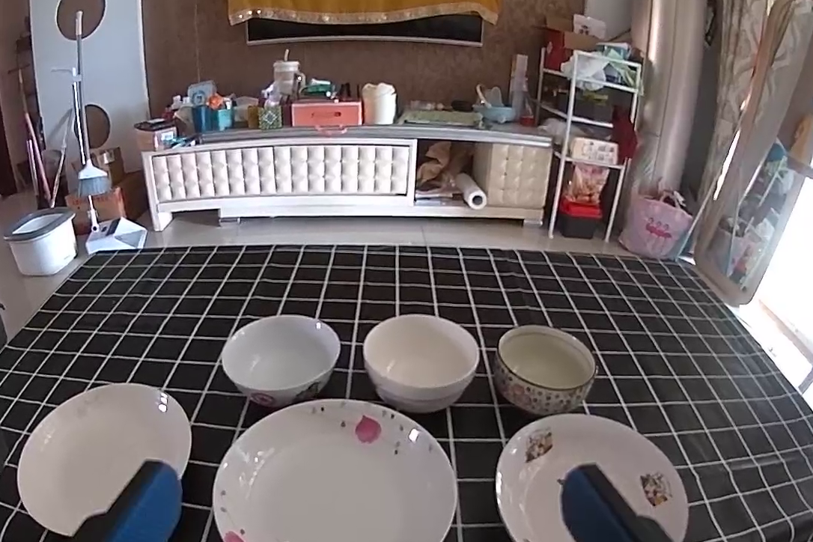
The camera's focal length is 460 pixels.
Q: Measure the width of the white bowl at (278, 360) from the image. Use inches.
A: About 5 in.
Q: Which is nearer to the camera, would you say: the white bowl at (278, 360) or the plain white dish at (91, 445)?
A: The closer one is the plain white dish.
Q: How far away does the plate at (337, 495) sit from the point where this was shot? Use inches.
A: Around 14 in.
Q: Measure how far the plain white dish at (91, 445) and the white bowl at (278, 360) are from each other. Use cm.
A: It comes to 21 cm.
